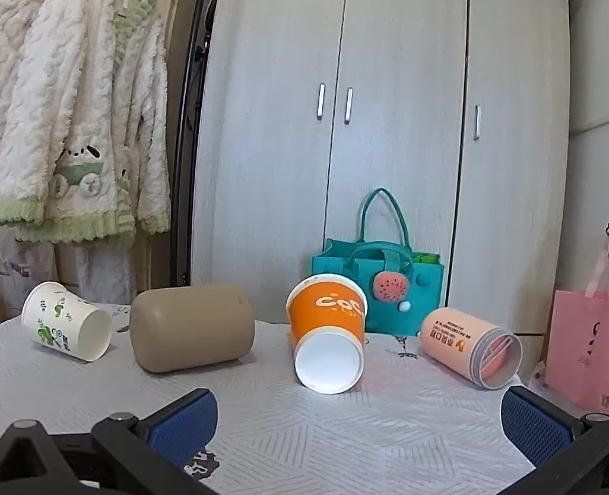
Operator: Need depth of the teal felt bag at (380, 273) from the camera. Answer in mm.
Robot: about 932 millimetres
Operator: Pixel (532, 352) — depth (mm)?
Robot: about 1180 millimetres
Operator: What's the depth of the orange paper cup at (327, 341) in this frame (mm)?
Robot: about 360 millimetres
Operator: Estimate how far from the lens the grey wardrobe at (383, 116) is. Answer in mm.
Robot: about 1112 millimetres
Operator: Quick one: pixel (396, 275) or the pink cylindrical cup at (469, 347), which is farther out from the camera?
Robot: pixel (396, 275)
